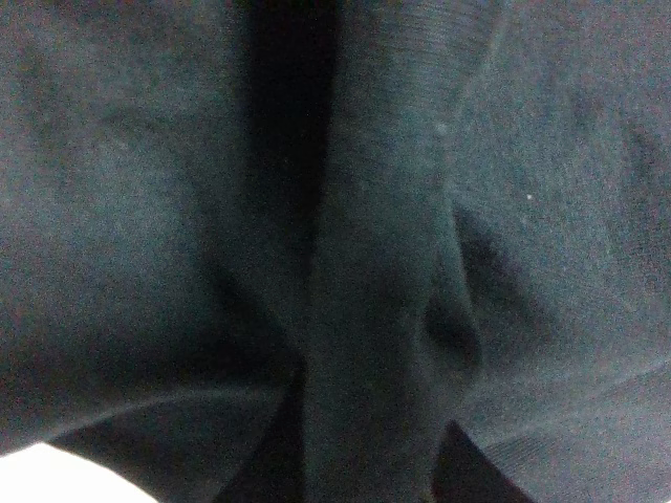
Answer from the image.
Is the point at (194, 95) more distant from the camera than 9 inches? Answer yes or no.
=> no
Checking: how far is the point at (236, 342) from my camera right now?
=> 11.3 centimetres
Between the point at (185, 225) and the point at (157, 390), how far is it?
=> 2.9 centimetres
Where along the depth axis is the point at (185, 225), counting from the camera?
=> 10.4 centimetres
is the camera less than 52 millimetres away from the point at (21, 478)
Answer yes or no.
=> no
